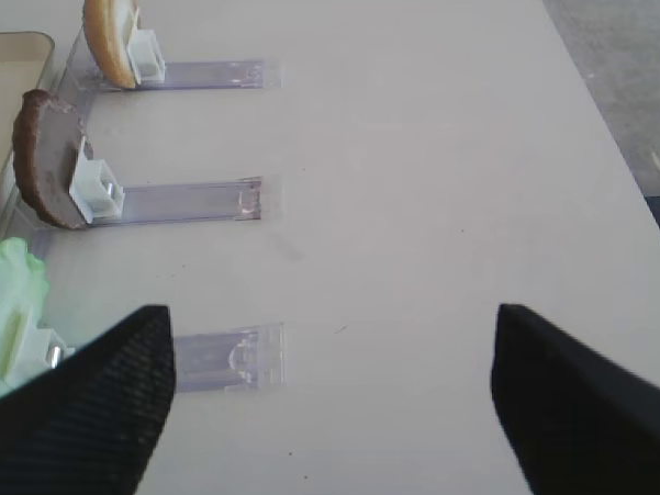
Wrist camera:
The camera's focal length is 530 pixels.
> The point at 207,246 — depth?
14.8in
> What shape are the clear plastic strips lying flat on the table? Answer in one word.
Rectangular
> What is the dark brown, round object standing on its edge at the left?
It looks like a toy burger patty attached to a white block.
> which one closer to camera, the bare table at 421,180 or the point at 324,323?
the point at 324,323
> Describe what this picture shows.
Toy burger pieces, including a bun, a brown patty and a green lettuce-like piece, stand on clear plastic strips at the left of a mostly empty pale table, with two dark, blurry gripper fingers in the foreground.
